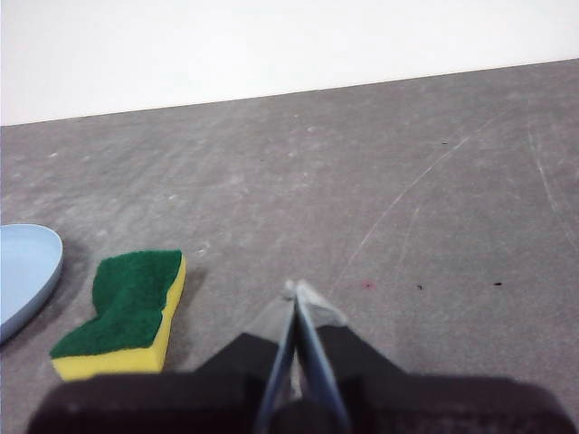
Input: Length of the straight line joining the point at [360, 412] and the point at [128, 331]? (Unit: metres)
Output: The segment joining the point at [360, 412] and the point at [128, 331] has a length of 0.233m.
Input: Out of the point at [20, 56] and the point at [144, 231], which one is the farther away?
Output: In this photo, of the point at [20, 56] and the point at [144, 231], the more distant one is the point at [20, 56].
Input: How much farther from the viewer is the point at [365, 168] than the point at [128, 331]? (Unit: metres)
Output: The front-to-back separation from the point at [128, 331] back to the point at [365, 168] is 0.207m.
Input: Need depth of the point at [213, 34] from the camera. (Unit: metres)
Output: Looking through the camera, the point at [213, 34] is about 0.728m away.
